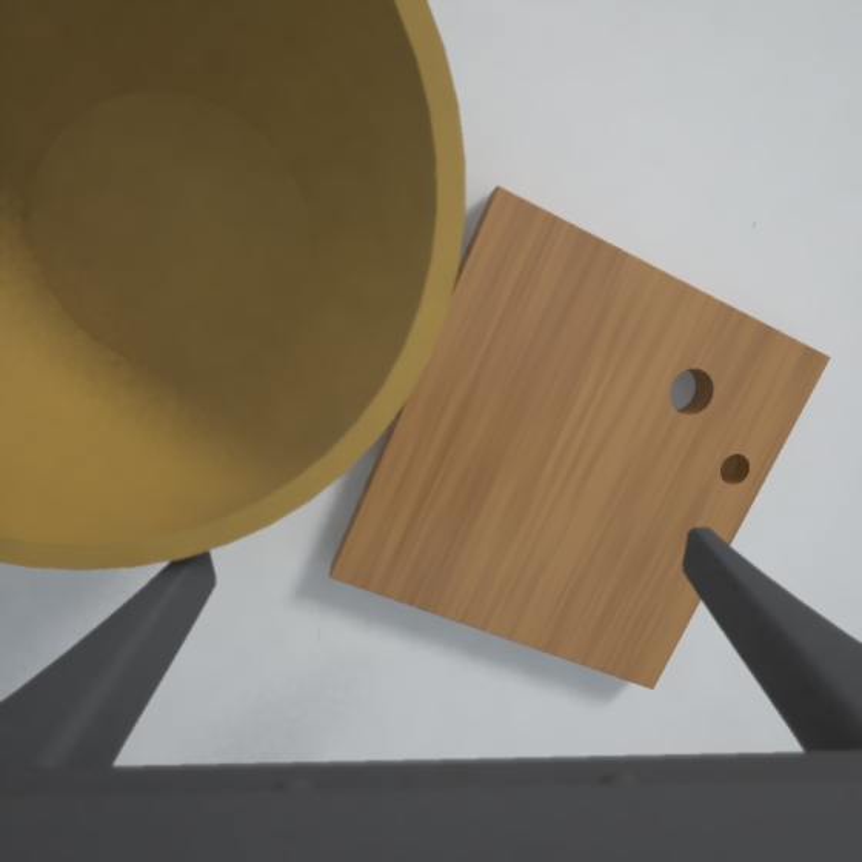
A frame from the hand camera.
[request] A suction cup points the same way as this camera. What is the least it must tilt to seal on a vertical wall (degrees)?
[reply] 77 degrees
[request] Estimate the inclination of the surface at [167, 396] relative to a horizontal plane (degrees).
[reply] 49 degrees
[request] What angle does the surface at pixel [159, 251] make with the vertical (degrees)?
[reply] 90 degrees
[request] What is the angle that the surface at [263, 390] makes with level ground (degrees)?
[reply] 52 degrees
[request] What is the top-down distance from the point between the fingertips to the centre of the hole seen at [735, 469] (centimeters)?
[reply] 10cm
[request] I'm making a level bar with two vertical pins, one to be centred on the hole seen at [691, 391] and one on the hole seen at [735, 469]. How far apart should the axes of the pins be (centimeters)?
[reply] 3cm
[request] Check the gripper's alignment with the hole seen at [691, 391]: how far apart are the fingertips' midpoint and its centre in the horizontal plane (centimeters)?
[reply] 8cm
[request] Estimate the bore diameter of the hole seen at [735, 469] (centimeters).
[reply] 1cm
